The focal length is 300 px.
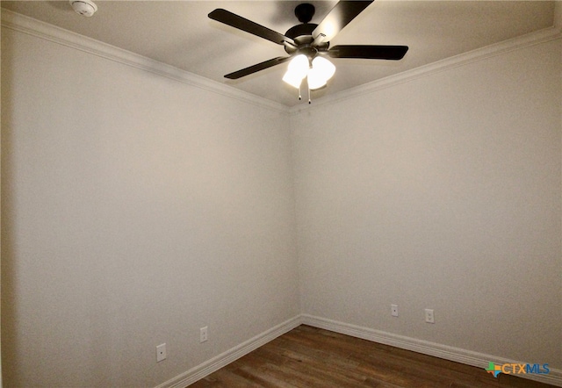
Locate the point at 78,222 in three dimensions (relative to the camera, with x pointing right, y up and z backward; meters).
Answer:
(-1.32, -0.19, -1.98)

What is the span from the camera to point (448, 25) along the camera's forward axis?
2.13 meters

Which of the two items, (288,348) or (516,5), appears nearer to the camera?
(516,5)

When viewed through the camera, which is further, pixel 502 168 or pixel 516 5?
pixel 502 168

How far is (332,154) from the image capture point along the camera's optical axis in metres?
3.39

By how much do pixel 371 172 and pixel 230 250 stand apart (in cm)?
162

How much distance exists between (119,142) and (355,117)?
2252 millimetres

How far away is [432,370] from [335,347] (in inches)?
33.9

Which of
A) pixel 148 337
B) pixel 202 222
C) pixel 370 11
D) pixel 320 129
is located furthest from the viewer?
pixel 320 129

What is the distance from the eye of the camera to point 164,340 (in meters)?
2.36

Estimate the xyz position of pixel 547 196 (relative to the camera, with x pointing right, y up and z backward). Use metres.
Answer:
(1.98, -0.02, -2.25)

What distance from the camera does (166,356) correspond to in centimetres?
235

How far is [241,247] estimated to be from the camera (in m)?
3.02

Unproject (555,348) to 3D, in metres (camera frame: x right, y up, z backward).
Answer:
(2.01, -1.13, -2.22)

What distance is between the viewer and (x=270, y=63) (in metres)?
1.88

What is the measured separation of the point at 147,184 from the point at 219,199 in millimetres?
700

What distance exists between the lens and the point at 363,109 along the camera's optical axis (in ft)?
10.4

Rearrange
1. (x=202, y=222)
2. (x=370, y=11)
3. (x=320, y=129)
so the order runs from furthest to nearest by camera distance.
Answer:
(x=320, y=129) → (x=202, y=222) → (x=370, y=11)

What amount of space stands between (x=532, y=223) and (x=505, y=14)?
151cm

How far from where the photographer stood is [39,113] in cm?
187

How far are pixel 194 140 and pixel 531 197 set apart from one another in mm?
2761

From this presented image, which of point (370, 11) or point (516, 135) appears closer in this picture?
point (370, 11)

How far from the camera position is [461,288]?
2.60m
